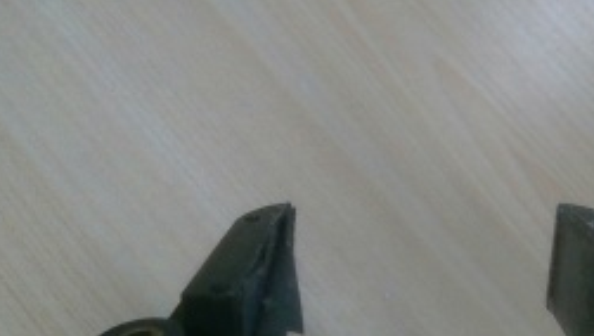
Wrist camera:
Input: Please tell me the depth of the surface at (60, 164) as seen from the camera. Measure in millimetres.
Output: 164
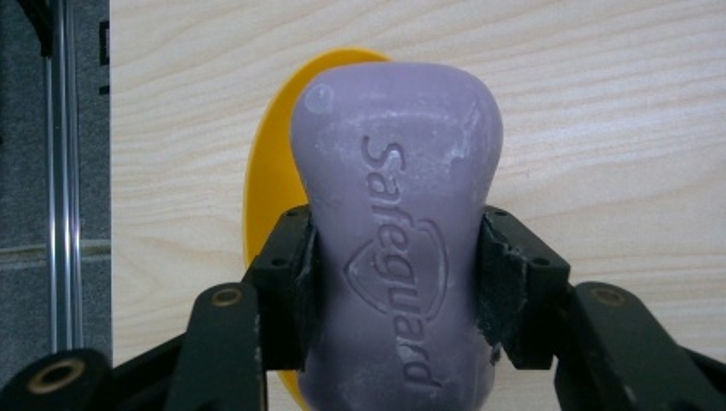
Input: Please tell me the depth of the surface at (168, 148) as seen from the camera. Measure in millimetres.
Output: 192
